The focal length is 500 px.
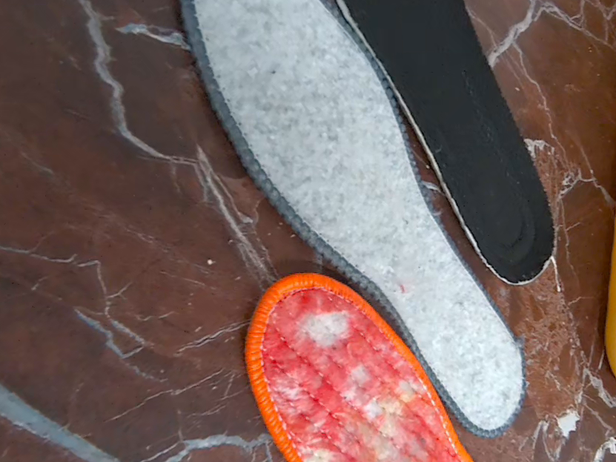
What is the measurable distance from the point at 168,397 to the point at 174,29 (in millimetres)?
133

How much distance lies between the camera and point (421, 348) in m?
0.238

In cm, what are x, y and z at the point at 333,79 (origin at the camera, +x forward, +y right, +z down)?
(23.4, 1.3, -6.3)

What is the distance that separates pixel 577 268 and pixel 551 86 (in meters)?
0.112

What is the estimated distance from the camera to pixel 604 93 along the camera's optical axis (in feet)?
1.119

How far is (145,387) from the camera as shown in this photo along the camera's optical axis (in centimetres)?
18.8

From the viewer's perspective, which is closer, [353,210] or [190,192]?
[190,192]

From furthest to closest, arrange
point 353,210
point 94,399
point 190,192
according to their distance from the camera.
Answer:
point 353,210 → point 190,192 → point 94,399

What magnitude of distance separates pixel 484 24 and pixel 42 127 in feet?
0.769

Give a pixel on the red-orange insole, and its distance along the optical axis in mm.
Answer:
[399, 454], 222 mm

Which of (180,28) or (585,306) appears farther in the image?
(585,306)

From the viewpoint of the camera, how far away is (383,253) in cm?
23.4

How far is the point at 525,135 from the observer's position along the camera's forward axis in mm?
298

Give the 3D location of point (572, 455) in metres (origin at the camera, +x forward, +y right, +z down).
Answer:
(0.284, 0.167, 0.132)

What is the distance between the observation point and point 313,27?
9.14 inches

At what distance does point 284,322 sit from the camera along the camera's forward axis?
206 millimetres

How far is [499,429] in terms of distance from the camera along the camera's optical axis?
253mm

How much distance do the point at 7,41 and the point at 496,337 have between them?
0.242 m
